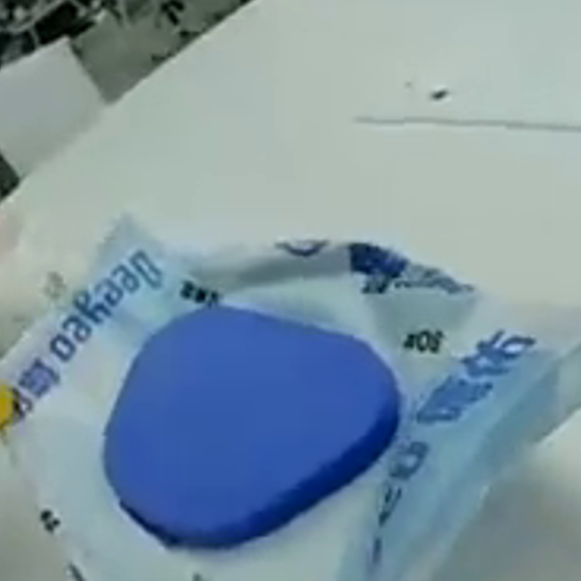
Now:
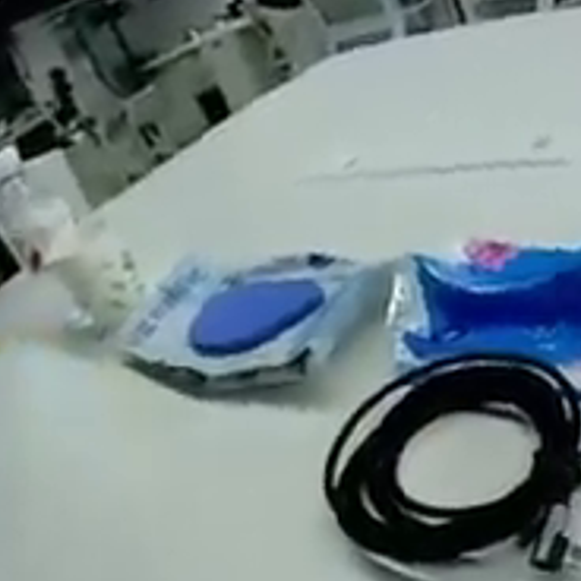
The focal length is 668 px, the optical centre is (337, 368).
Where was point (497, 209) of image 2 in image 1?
out of view
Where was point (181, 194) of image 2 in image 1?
[177, 118]
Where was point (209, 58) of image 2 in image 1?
out of view
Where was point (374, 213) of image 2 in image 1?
[494, 212]
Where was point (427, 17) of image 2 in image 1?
out of view
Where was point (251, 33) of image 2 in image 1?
out of view
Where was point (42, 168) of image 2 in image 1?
[46, 63]
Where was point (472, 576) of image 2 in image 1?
out of view
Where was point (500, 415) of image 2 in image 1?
out of view
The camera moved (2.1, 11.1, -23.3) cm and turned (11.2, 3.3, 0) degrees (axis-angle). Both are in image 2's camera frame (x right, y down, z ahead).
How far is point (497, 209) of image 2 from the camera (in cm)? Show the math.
Match in image 1: out of view, so can't triangulate
Estimated depth ≈ 44.3 cm
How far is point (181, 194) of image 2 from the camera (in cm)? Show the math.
Match in image 1: (177, 118)
Lens distortion: too large to triangulate
Estimated depth ≈ 82.8 cm
